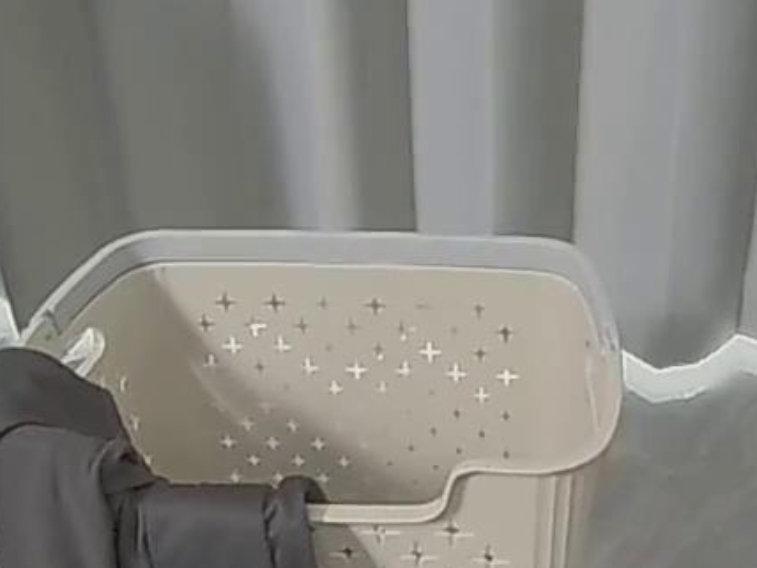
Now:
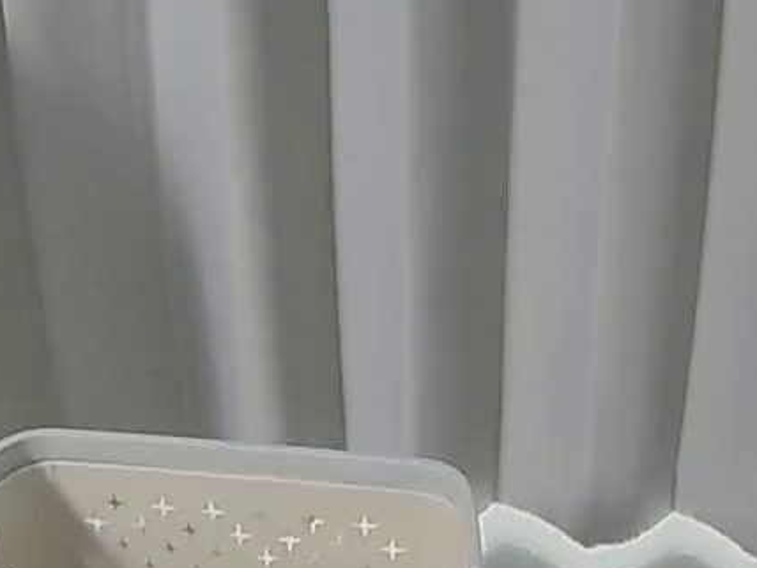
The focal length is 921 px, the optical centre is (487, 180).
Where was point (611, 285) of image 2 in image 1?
[688, 96]
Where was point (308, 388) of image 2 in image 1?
[385, 214]
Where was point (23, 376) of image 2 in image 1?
[100, 212]
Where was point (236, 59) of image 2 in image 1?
out of view
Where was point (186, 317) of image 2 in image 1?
[260, 145]
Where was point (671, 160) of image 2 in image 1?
out of view
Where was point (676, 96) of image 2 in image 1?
out of view
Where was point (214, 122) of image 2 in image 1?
out of view
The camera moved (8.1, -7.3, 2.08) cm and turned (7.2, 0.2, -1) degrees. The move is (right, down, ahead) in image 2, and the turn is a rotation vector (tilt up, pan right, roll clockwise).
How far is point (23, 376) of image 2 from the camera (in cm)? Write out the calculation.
Match in image 1: (100, 212)
Lens distortion: too large to triangulate
Estimated depth ≈ 107.4 cm
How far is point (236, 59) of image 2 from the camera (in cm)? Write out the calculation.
Match in image 1: out of view, so can't triangulate
Estimated depth ≈ 86.9 cm
